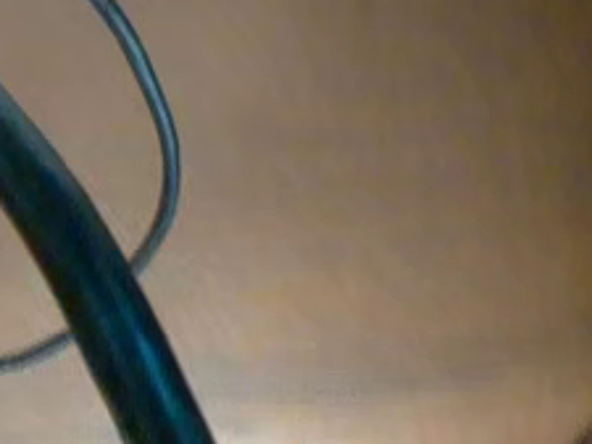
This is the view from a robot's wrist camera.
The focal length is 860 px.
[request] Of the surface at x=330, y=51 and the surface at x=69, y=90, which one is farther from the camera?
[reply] That's the surface at x=330, y=51.
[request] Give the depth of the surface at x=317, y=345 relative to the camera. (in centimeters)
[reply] 47 centimeters, roughly.
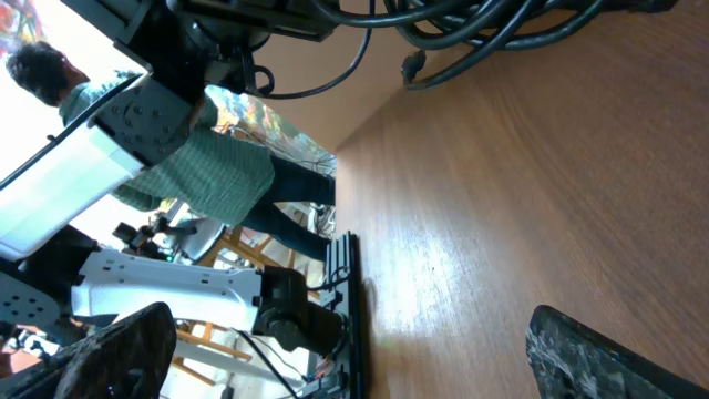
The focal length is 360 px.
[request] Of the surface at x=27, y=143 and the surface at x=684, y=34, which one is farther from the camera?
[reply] That's the surface at x=27, y=143.
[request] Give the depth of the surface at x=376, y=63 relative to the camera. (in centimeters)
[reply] 84 centimeters, roughly.
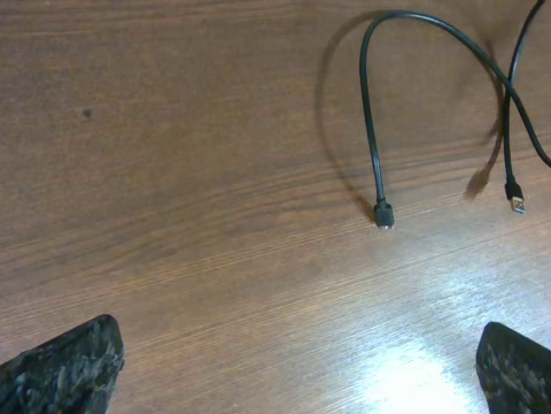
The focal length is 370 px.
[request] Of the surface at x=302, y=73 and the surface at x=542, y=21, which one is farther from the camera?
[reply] That's the surface at x=542, y=21.
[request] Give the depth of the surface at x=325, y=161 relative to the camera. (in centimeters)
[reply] 32 centimeters, roughly.
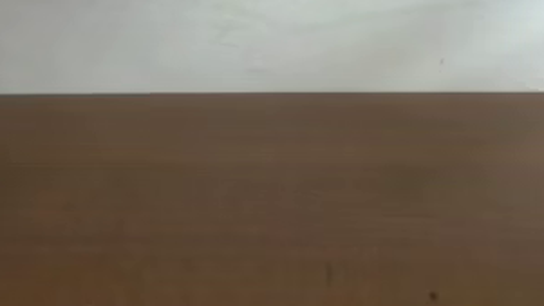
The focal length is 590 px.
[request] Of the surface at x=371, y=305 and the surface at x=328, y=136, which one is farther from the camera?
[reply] That's the surface at x=328, y=136.
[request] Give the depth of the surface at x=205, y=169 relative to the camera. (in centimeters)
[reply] 49 centimeters, roughly.
